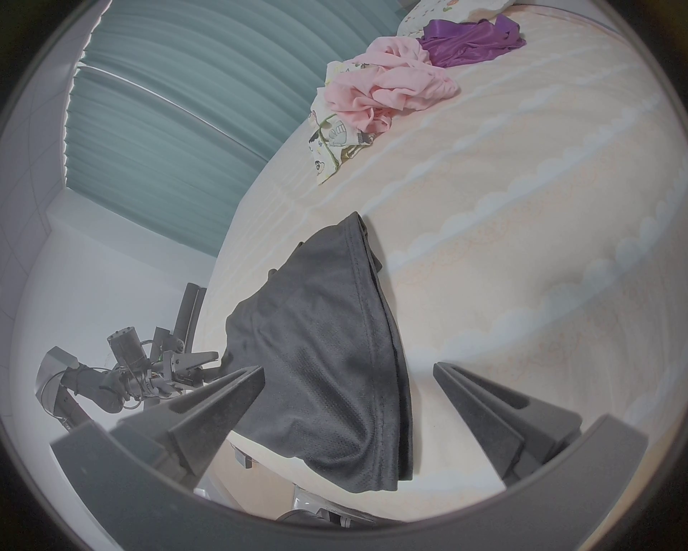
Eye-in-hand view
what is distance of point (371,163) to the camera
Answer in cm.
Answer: The depth of point (371,163) is 21.4cm.
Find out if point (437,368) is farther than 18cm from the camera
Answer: No
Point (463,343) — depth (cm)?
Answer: The camera is separated from point (463,343) by 8.8cm.
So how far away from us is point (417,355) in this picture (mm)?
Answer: The distance from the camera to point (417,355) is 104mm.
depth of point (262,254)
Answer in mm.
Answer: The range from the camera to point (262,254) is 371mm.
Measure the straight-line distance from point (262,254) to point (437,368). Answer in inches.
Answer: The actual distance between point (262,254) and point (437,368) is close to 14.6in.
